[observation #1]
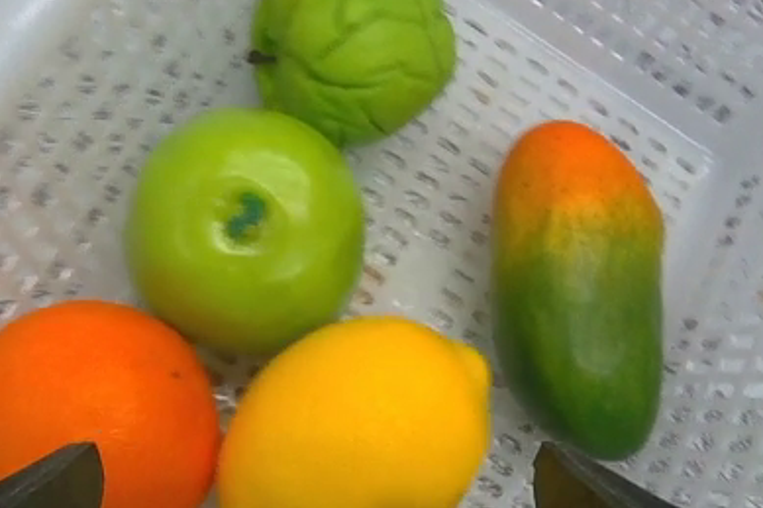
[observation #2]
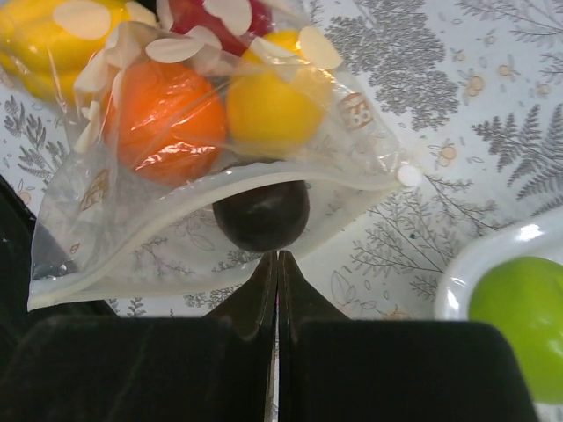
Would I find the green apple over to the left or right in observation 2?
right
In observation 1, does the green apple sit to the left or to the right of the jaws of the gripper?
left
